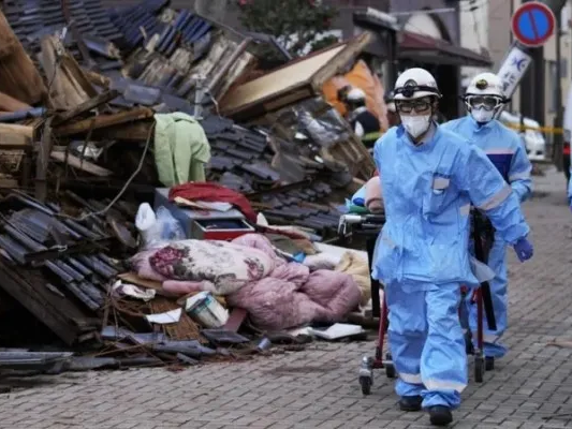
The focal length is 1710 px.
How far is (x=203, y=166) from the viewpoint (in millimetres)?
14958

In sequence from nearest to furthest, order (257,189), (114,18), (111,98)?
(111,98)
(257,189)
(114,18)

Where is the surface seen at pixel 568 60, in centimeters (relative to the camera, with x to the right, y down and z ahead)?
(1087, -593, 6568)

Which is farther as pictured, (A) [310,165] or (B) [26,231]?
(A) [310,165]

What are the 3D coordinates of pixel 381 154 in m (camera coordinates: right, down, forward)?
(0.51, -0.32, 9.11)

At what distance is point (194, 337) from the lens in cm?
1136

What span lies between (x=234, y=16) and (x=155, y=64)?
1249 cm

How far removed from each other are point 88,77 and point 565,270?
17.0ft

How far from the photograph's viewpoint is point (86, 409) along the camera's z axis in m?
9.08

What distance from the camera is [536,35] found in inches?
843

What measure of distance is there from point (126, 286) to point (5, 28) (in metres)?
4.41

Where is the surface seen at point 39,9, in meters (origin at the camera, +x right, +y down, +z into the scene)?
(-2.79, -2.32, 19.28)

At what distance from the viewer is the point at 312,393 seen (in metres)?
9.69

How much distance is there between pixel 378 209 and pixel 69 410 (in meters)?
2.03

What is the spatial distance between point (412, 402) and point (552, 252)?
10.4 metres

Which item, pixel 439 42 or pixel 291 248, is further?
pixel 439 42

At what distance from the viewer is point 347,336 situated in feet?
39.2

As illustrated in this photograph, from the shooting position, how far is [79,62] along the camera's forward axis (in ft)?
58.4

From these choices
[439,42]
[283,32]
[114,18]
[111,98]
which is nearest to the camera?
[111,98]

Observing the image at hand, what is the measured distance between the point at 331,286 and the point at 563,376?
2516 mm

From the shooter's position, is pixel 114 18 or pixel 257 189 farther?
pixel 114 18

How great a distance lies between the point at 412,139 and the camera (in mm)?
8988

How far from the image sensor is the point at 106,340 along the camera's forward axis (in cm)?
1104
